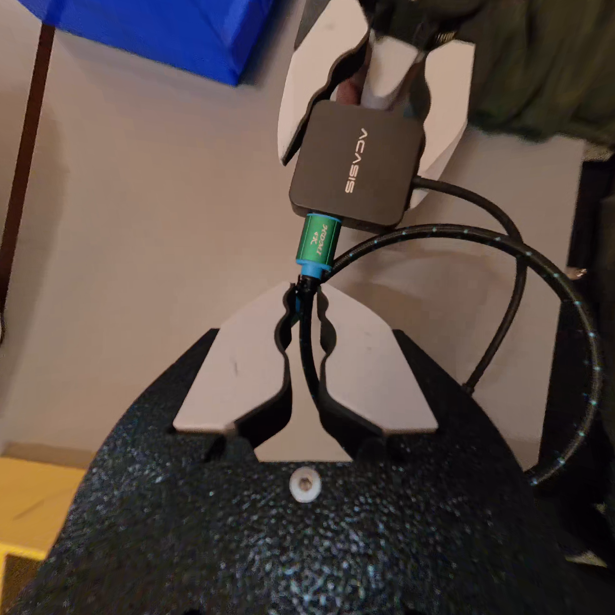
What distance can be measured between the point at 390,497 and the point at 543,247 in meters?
0.29

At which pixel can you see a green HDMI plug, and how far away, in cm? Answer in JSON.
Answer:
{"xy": [317, 246], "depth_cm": 13.5}

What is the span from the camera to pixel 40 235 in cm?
30.1

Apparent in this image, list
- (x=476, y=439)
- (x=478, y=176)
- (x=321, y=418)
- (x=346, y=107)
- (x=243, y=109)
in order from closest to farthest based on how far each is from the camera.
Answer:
(x=476, y=439) → (x=321, y=418) → (x=346, y=107) → (x=478, y=176) → (x=243, y=109)

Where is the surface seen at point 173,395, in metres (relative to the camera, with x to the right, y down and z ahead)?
(-0.036, 0.024, 0.070)

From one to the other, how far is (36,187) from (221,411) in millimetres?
417

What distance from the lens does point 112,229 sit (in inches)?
11.44

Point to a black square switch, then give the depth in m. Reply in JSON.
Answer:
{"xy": [382, 156], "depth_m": 0.133}

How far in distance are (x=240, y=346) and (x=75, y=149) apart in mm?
382

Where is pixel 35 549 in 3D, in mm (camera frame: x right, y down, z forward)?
(-184, 163, 174)

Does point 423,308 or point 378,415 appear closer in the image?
point 378,415

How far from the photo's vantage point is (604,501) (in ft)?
0.81

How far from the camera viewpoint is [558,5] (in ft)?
0.61

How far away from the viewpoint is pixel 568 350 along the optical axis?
9.83 inches

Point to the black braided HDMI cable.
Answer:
(565, 299)

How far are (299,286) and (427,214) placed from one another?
0.18 meters

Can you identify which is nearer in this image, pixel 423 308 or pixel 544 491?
pixel 423 308

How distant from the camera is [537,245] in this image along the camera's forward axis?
23.6 cm

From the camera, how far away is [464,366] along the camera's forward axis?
0.787 ft

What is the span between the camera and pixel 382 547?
0.04 m
